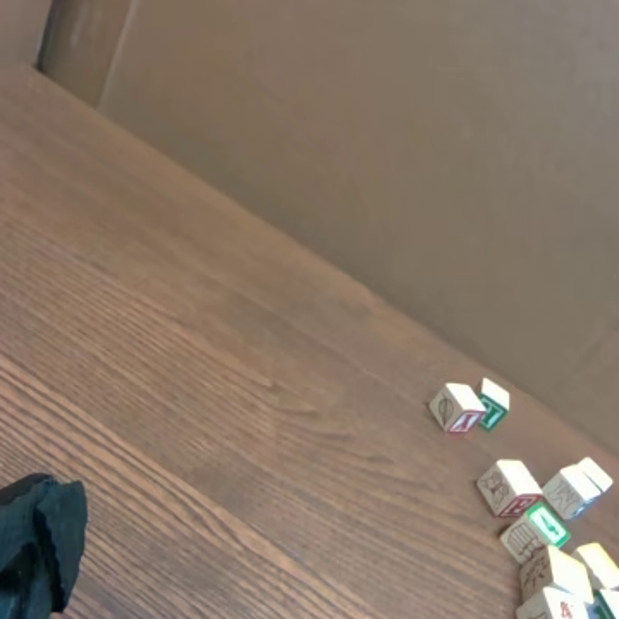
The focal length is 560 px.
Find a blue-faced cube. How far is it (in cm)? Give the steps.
Position in the image: (494, 394)
Edges: (495, 382), (495, 427)
Size in pixels = 427 - 382 = 45 px
Actual size ~ 4.1 cm
Depth = focal length * actual size / size in pixels = 560 * 4.1 / 45 = 51.0 cm
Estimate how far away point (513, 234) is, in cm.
58.7
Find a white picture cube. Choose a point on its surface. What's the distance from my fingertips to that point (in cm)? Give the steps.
Where the fingertips would meet: pixel (334, 508), depth ~ 9.5 cm
White picture cube: pixel (554, 569), depth ~ 34.6 cm
Forward = object depth - fingertip depth = 34.6 - 9.5 = 25.1 cm
Right of the fingertips ~ 13.5 cm
Down from the fingertips ~ 12.8 cm
Straight-line distance = sqrt(forward**2 + right**2 + down**2) = sqrt(25.1**2 + 13.5**2 + 12.8**2) = 31.2 cm
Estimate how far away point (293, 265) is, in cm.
58.3
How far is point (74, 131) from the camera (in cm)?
57.9
